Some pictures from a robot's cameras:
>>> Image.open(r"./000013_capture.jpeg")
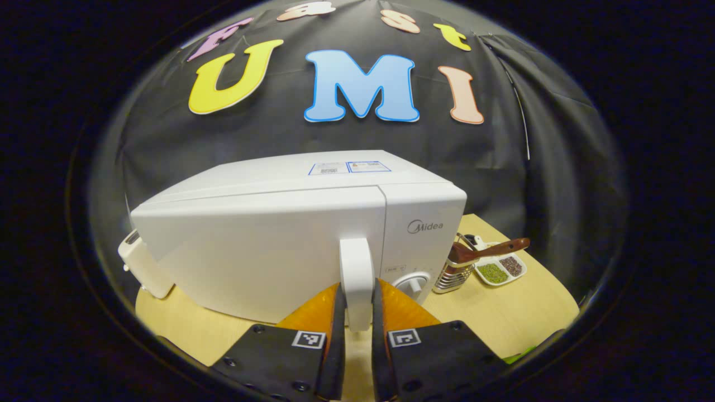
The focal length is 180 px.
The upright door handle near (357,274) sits 107 millimeters from the camera.
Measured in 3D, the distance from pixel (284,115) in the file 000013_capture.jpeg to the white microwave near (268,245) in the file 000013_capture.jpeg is 459 millimeters.
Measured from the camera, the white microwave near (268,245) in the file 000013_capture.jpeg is 120 millimeters away.
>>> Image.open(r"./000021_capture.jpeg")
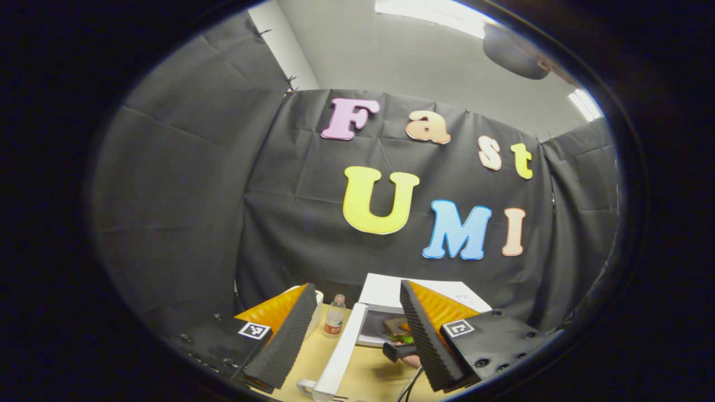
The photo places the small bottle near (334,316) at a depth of 479 millimeters.
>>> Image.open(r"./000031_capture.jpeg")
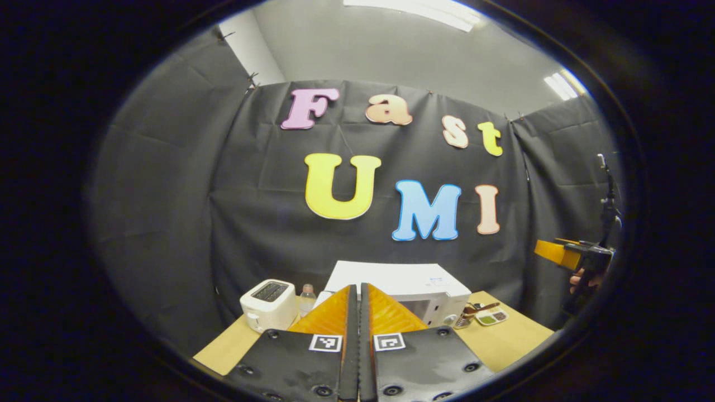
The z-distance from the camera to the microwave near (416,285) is 476 millimeters.
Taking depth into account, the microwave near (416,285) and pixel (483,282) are 651 millimeters apart.
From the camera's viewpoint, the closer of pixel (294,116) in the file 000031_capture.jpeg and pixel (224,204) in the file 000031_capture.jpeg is pixel (224,204) in the file 000031_capture.jpeg.
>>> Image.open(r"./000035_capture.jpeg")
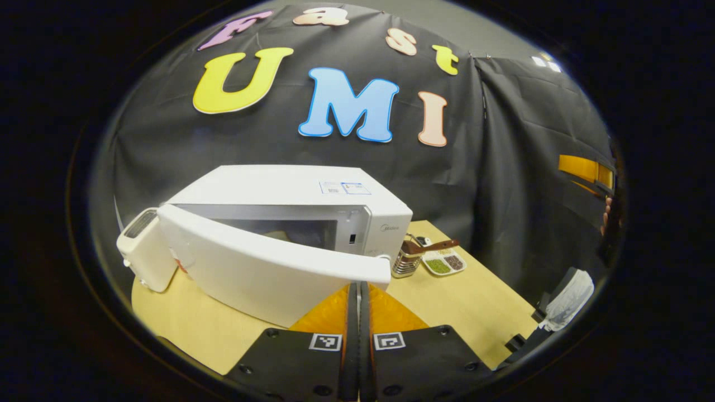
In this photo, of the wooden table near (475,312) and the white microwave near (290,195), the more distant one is the wooden table.
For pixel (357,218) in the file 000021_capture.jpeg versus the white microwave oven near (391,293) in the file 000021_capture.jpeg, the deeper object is pixel (357,218) in the file 000021_capture.jpeg.
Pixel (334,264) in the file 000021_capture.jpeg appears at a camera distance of 774 millimeters.
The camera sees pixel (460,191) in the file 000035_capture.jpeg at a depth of 825 millimeters.
